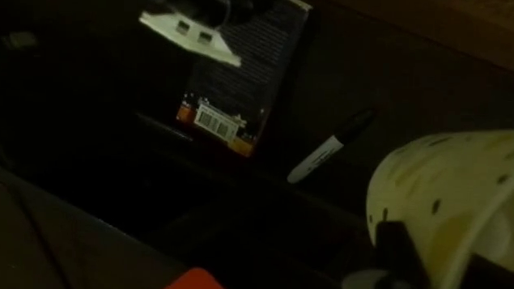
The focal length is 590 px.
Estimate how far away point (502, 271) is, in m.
0.133
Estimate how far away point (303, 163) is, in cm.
72.1
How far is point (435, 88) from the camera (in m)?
0.657
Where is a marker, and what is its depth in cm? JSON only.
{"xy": [354, 126], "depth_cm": 69.4}
